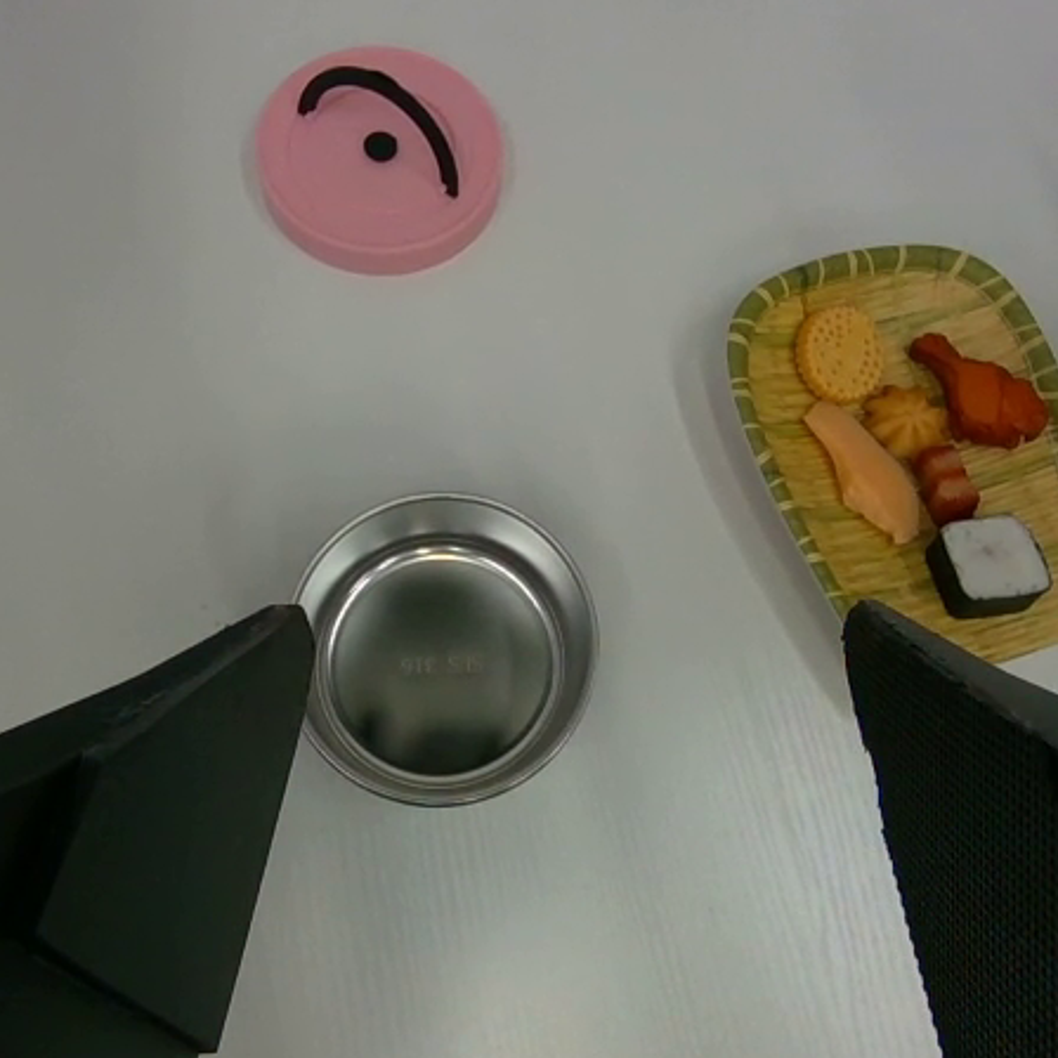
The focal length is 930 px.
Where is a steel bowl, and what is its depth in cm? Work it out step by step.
Position in the image: (449, 612)
Edge pixels: (437, 494), (460, 803)
Apparent span = sqrt((460 - 437)^2 + (803 - 494)^2) = 310 px
True span ≈ 12.2 cm
Depth = focal length * true span / apparent span = 930 * 12.2 / 310 = 36.6 cm
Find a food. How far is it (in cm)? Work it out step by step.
Position in the image: (995, 409)
Edge pixels: (954, 431), (990, 362)
Apparent span = sqrt((990 - 954)^2 + (431 - 362)^2) = 78 px
True span ≈ 3.7 cm
Depth = focal length * true span / apparent span = 930 * 3.7 / 78 = 44.1 cm
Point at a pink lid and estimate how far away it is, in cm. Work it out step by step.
Position in the image: (381, 149)
Edge pixels: (258, 160), (501, 160)
Apparent span = 501 - 258 = 243 px
True span ≈ 11.9 cm
Depth = focal length * true span / apparent span = 930 * 11.9 / 243 = 45.5 cm
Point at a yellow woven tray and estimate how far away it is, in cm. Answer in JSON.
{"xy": [917, 291], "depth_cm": 46.5}
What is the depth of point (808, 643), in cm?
42.9
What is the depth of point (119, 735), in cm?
9.1
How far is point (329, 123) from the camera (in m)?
0.455
